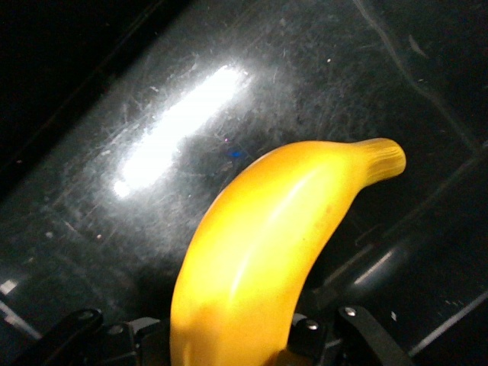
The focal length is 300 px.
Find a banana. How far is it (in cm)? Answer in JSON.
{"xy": [261, 235], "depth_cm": 8.7}
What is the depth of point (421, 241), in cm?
15.1
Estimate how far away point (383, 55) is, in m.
0.136
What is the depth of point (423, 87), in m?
0.139
